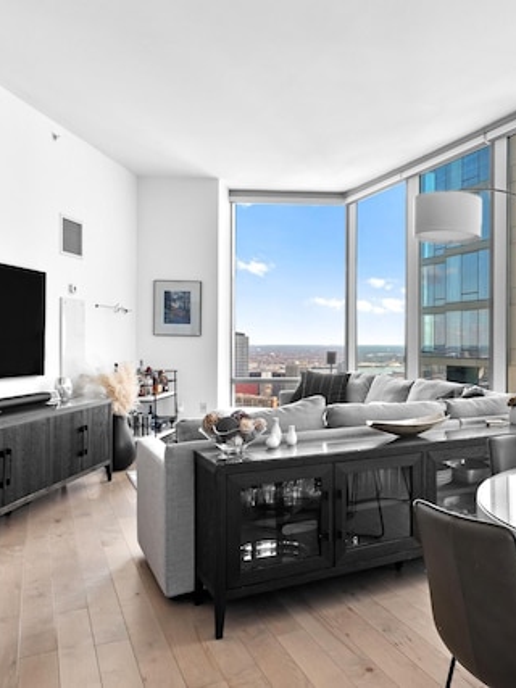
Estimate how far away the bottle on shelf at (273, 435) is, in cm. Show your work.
Edges: (279, 418), (270, 449)
True span ≈ 14.8 cm
Span in the image = √((279 - 270)² + (449 - 418)²) = 32 px
Focal length ≈ 600 px
Distance = focal length × true span / span in the image = 600 × 14.8 / 32 = 277.5 cm
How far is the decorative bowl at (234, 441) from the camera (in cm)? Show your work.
Edges: (201, 433), (261, 433)
True span ≈ 26.3 cm
Span in the image = 261 - 201 = 60 px
Distance = focal length × true span / span in the image = 600 × 26.3 / 60 = 263.0 cm
